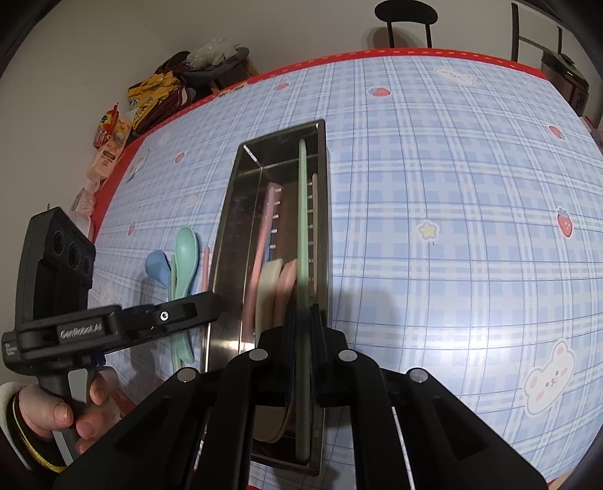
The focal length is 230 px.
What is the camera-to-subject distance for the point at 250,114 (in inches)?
12.76

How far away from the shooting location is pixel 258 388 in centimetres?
6.6

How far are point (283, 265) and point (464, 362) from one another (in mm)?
165

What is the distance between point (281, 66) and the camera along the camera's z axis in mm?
912

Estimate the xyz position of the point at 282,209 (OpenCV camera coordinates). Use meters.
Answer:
(-0.017, -0.040, 0.222)

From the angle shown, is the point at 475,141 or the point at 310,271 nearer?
the point at 310,271

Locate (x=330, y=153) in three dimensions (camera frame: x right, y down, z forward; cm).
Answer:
(3.2, -10.2, 22.8)

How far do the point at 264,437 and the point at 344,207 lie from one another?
0.195 metres

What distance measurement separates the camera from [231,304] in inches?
7.29

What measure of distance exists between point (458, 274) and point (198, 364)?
0.798 ft

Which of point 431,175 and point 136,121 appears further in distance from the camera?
point 136,121

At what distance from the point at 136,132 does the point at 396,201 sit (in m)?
0.947

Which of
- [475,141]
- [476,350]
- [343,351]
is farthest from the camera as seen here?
[475,141]

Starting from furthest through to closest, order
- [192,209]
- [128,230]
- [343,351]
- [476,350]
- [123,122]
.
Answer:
[123,122], [128,230], [192,209], [476,350], [343,351]

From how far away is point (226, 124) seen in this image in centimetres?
34.1

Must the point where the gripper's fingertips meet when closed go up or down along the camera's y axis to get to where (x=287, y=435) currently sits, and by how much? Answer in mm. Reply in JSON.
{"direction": "down", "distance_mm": 92}

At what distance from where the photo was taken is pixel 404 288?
156mm

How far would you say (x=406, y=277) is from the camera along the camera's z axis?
158mm

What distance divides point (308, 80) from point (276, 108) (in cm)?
8.3

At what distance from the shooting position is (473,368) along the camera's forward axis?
114 mm

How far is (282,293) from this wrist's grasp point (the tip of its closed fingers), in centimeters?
4.2

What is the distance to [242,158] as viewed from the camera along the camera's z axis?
219 millimetres

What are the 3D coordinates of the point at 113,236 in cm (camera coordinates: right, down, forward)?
(-40.2, -3.1, 38.0)

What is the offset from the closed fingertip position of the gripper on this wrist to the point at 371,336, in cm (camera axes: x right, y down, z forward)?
(5.0, 2.5, 2.3)

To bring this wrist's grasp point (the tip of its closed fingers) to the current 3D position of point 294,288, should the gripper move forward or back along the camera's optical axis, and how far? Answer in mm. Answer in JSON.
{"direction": "forward", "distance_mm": 42}

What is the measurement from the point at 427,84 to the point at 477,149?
13.6 cm

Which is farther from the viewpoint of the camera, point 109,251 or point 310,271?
point 109,251
